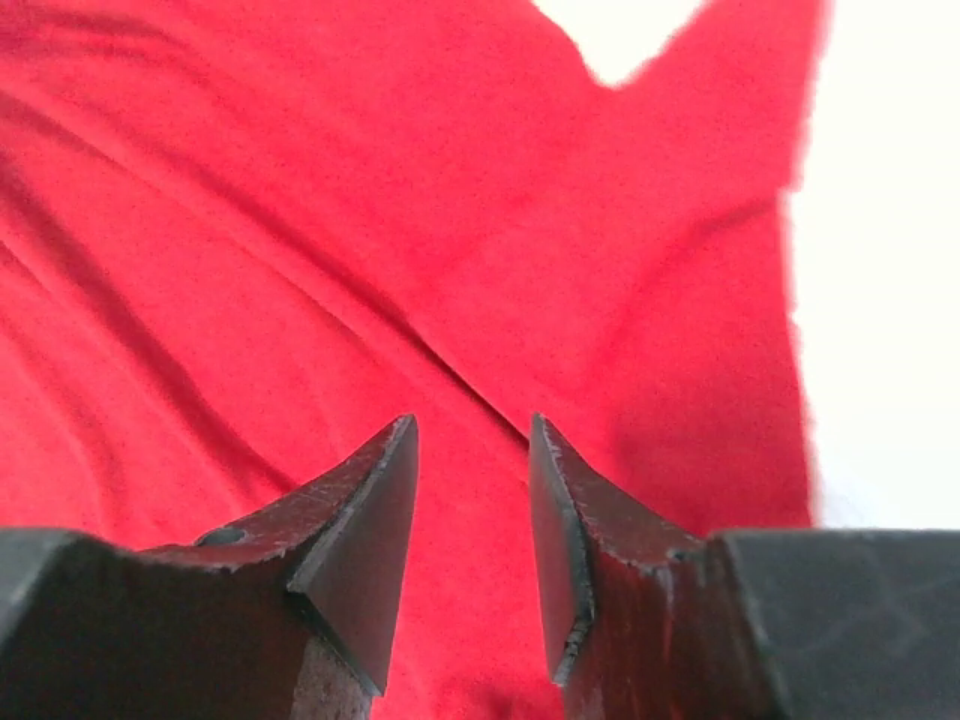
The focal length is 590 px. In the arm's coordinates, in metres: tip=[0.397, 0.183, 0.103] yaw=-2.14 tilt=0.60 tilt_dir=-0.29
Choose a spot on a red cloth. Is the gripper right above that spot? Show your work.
Red cloth: at (297, 224)
Going straight down, the gripper lands at: (521, 340)
Error right in the image ≈ -0.087 m
Error up in the image ≈ 0.044 m
Image right, in the arm's axes = (cos(yaw), sin(yaw)) = (cos(-2.14), sin(-2.14)) = (-0.539, -0.842)
Image up, in the arm's axes = (-sin(yaw), cos(yaw)) = (0.842, -0.539)
Move = error right × image right + error up × image up = -0.087 × (-0.539, -0.842) + 0.044 × (0.842, -0.539) = (0.084, 0.050) m
Goal = tip + move = (0.397, 0.183) + (0.084, 0.050) = (0.481, 0.233) m
Length of the move = √(0.084² + 0.050²) = 0.098 m
Lined up (within 0.02 m)? 0.098 ≥ 0.02, so no
